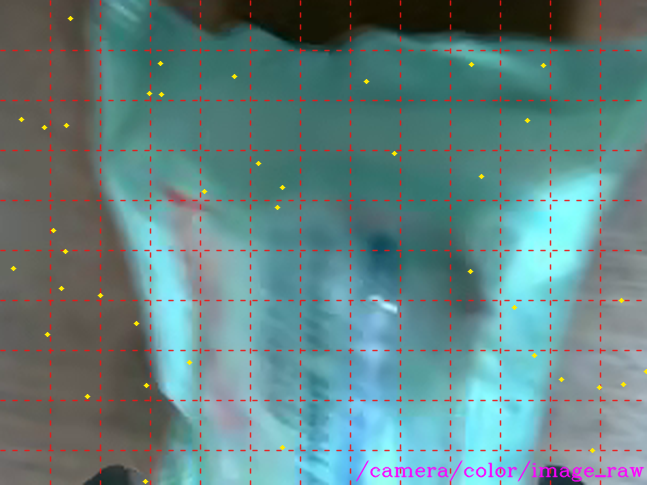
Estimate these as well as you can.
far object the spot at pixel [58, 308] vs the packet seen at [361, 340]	spot at pixel [58, 308]
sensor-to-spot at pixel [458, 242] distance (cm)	8.9
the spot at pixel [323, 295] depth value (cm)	9.2
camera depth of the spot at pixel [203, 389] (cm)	10.7
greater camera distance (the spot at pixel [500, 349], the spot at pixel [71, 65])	spot at pixel [71, 65]
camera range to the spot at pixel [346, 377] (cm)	9.6
